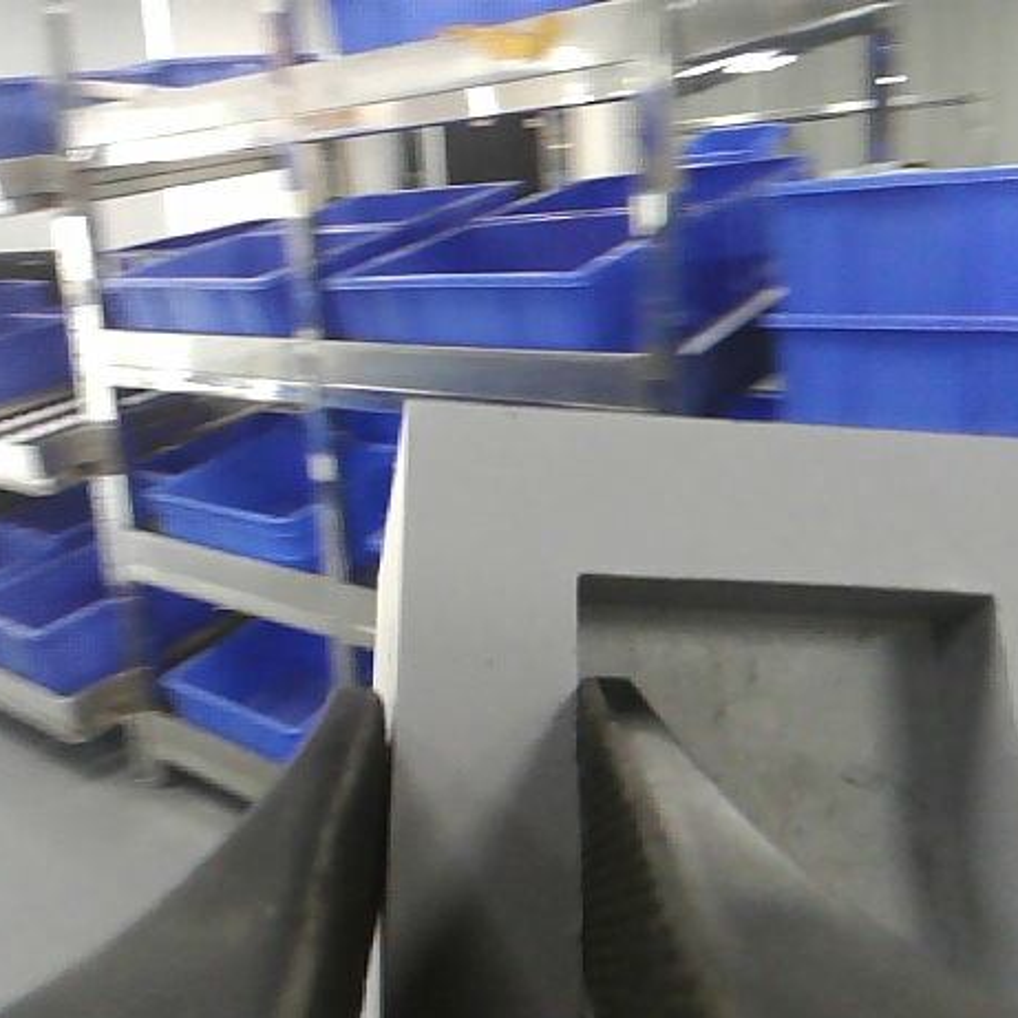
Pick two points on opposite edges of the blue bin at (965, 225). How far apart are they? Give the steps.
Actual size ~ 15.4 cm
Edge pixels: (965, 171), (965, 314)
Size in the image = 314 - 171 = 143 px
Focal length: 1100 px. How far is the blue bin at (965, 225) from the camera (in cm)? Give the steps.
Depth = focal length * actual size / size in the image = 1100 * 15.4 / 143 = 118.5 cm
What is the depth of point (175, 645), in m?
2.510
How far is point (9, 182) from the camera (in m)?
2.189
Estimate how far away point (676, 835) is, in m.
0.088
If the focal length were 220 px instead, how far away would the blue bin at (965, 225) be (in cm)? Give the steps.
Depth = focal length * actual size / size in the image = 220 * 15.4 / 143 = 23.7 cm
